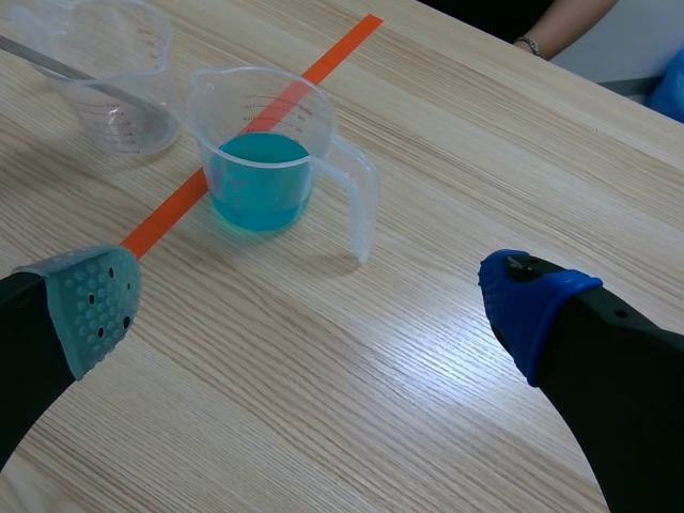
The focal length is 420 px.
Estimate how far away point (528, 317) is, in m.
0.094
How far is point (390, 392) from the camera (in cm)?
28.1
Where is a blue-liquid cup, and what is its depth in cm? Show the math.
Position in the image: (262, 123)
Opposite edges: (262, 230), (304, 81)
Apparent span = sqrt((304 - 262)^2 + (230 - 81)^2) = 155 px
True span: about 11.1 cm
Depth = focal length * true span / apparent span = 420 * 11.1 / 155 = 30.1 cm
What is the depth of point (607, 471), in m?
0.075
